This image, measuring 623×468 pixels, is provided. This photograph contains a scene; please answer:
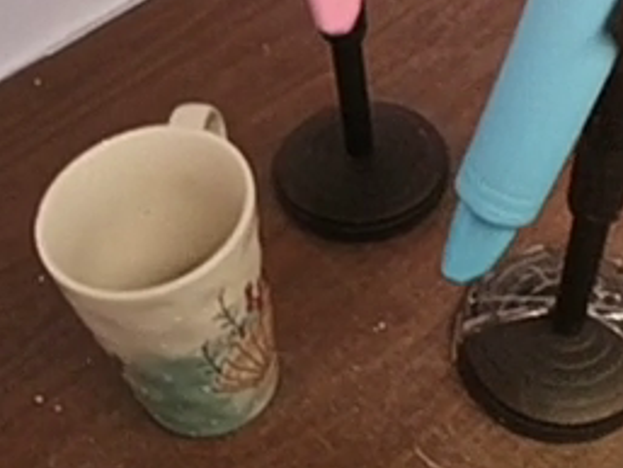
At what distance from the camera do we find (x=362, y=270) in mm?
463

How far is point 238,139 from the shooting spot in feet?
1.799

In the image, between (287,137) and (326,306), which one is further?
(287,137)

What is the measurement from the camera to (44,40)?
0.668m

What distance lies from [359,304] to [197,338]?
14.2 cm

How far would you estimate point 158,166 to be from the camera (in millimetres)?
360

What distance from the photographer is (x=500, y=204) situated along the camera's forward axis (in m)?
0.271

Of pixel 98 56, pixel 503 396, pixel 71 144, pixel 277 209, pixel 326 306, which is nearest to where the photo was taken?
pixel 503 396

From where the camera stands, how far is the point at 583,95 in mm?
242

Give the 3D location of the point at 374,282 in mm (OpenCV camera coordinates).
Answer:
(35, 27, 457)

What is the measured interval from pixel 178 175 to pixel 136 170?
1.9 cm

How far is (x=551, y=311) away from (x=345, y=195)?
14.4 cm

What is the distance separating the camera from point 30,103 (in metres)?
0.608

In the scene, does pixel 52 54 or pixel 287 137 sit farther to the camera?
pixel 52 54

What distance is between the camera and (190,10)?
659 mm

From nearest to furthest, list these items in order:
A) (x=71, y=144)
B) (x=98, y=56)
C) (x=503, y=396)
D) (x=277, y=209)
(x=503, y=396) < (x=277, y=209) < (x=71, y=144) < (x=98, y=56)

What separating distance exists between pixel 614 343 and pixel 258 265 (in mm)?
186

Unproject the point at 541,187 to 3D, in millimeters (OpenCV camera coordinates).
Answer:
(78, -14, 268)

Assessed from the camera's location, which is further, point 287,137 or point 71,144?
point 71,144

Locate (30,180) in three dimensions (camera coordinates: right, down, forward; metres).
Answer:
(-0.197, -0.037, 0.550)

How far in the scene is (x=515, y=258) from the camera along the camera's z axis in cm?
45.4

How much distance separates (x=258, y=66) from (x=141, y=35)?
118 mm

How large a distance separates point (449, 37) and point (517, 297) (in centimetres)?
24.9
